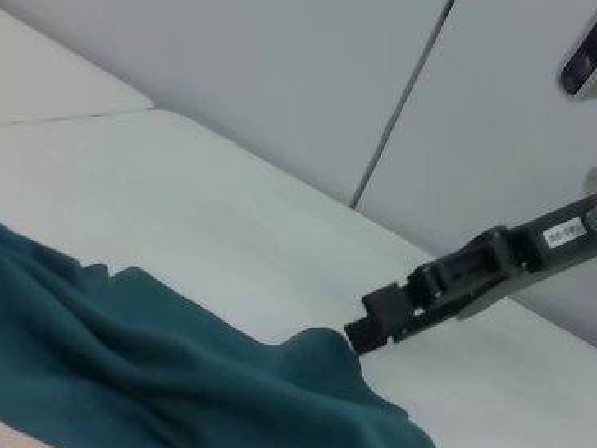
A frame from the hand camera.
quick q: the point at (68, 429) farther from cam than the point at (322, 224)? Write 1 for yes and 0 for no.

0

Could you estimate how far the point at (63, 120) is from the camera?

~710 mm.

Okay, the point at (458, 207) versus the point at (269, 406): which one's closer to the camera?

The point at (269, 406).

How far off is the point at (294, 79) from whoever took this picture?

~824 mm.

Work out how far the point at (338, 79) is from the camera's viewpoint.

~811 mm.

